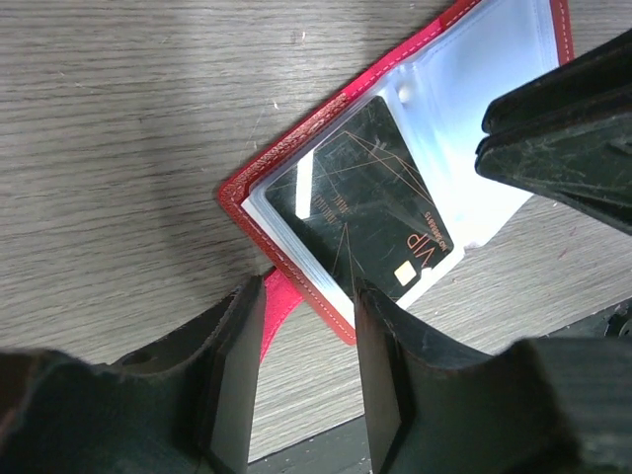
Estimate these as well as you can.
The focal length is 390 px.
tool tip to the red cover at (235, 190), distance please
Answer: The distance from the fingertips to the red cover at (235, 190) is 4.6 cm.
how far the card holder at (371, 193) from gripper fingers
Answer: From the end effector fingertips to the card holder at (371, 193) it is 4.4 cm.
